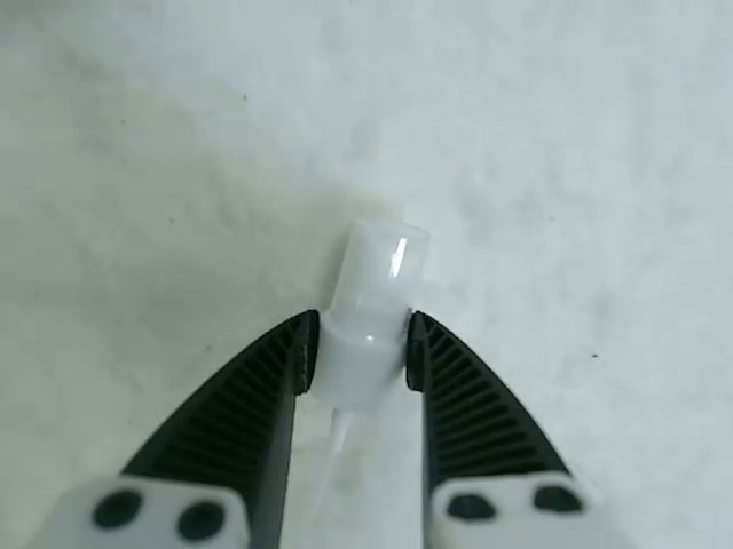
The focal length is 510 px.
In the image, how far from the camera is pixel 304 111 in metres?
0.12

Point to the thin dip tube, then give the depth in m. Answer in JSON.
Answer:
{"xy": [330, 458], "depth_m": 0.152}

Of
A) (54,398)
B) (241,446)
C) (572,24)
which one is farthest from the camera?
(54,398)

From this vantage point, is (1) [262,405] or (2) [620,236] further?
(2) [620,236]

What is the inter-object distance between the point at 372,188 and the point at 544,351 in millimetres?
64

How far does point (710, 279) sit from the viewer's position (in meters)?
0.13

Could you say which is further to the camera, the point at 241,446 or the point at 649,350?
the point at 649,350

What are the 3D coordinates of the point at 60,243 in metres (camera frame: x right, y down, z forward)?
(-0.084, -0.008, 0.137)

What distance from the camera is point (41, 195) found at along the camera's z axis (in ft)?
0.44

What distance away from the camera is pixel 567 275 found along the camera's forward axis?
13.5cm

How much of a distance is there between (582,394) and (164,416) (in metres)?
0.12

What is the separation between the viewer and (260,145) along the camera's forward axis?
0.13 meters

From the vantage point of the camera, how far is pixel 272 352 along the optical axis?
116 millimetres

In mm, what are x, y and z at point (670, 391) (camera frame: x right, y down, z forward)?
(81, 32, 143)

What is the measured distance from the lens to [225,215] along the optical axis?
0.13 meters

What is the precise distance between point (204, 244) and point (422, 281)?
5.8 cm

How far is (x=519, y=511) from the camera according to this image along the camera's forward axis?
0.07 metres
